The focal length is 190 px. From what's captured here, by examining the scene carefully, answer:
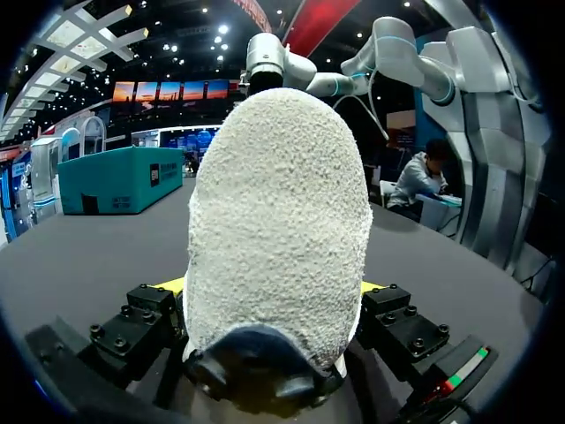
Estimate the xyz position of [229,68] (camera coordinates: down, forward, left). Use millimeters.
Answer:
(-4294, 4283, 1392)

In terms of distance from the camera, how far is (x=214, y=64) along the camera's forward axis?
402.0 cm

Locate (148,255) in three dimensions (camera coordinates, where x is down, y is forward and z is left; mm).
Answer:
(53, 182, 153)

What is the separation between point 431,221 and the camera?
33.78 inches

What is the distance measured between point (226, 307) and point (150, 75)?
6.453m

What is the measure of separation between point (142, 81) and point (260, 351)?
667.2cm

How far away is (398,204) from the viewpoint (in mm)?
1327

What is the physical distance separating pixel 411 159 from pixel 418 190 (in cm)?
26.3

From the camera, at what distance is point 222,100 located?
4804mm

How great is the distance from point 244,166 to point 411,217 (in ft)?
4.824

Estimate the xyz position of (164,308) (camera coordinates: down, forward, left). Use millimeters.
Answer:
(41, 60, 47)

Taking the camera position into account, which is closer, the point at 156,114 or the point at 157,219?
the point at 157,219

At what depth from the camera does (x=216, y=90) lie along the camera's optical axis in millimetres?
4641

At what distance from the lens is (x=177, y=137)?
15.378 feet

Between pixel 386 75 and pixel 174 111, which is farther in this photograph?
pixel 174 111

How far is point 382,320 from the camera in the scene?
5.7cm

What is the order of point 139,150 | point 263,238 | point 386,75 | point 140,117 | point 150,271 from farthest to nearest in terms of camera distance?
1. point 140,117
2. point 386,75
3. point 139,150
4. point 150,271
5. point 263,238

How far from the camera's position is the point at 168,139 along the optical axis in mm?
4591

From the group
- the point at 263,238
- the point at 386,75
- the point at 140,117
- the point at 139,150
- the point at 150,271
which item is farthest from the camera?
the point at 140,117

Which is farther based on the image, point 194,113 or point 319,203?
point 194,113

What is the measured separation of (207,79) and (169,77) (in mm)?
1250

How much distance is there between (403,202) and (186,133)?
5559 millimetres

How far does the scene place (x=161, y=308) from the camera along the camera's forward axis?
58mm
